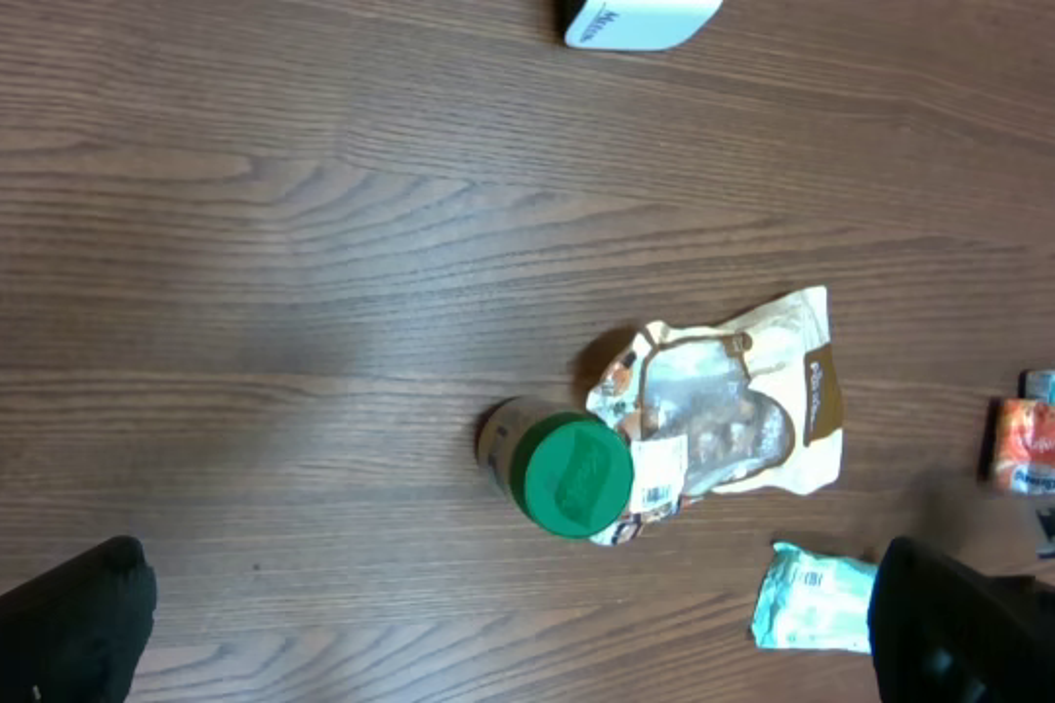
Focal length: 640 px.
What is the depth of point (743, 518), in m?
0.478
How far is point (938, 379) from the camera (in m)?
0.527
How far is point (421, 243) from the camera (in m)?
0.388
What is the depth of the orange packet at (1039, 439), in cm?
53.8
